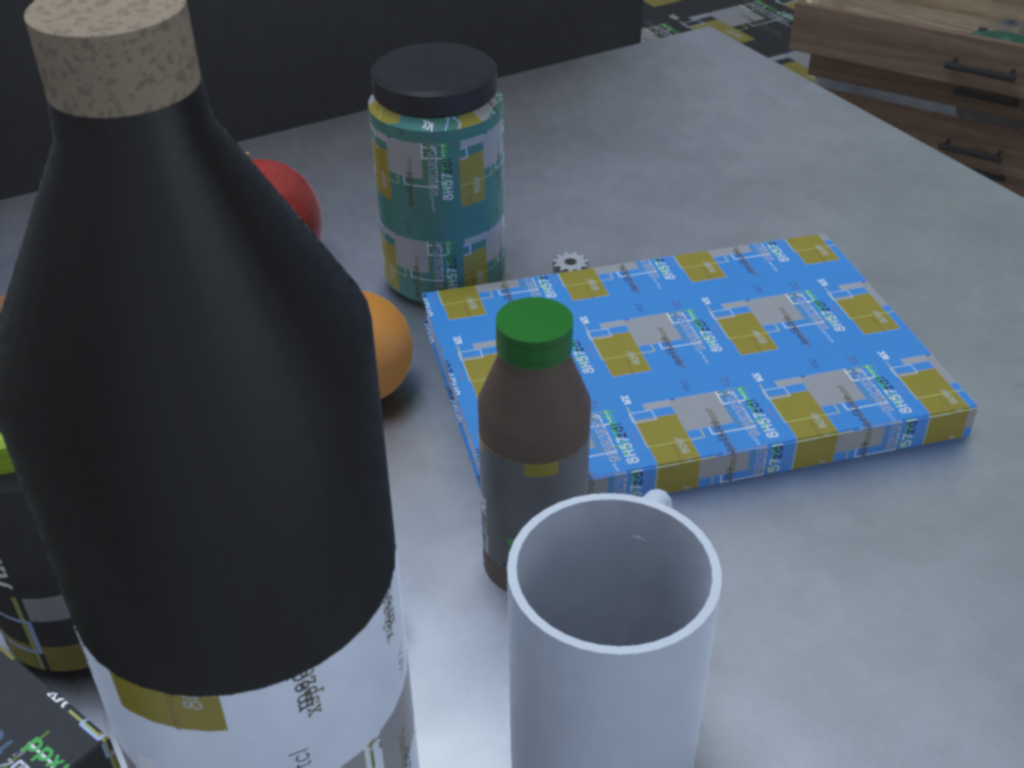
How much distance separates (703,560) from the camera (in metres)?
0.39

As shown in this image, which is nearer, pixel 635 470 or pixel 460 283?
pixel 635 470

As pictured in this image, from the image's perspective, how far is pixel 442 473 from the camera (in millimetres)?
573

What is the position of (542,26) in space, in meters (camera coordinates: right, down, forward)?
(0.028, -0.328, 1.067)

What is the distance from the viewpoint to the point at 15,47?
0.85 metres

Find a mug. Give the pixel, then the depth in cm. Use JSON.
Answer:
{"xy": [609, 599], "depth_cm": 44.0}

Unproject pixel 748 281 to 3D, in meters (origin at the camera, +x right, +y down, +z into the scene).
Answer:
(0.136, -0.059, 0.668)

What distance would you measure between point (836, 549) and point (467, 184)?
27.2 cm

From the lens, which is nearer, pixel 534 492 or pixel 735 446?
pixel 534 492

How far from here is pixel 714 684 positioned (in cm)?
47.3

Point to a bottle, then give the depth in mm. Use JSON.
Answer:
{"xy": [198, 422], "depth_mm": 237}

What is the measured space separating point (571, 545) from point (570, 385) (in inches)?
2.63

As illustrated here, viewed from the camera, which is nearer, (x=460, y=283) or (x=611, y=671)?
(x=611, y=671)

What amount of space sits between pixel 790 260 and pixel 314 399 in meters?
0.49

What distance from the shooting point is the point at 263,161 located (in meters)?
0.68

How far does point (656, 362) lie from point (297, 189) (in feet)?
0.77

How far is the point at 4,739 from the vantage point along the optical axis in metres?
0.37

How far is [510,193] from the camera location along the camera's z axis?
31.01 inches

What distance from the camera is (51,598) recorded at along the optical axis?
44.8 centimetres
